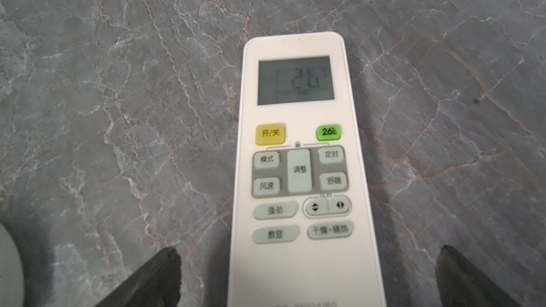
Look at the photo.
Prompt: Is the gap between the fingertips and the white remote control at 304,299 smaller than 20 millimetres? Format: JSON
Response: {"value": true}

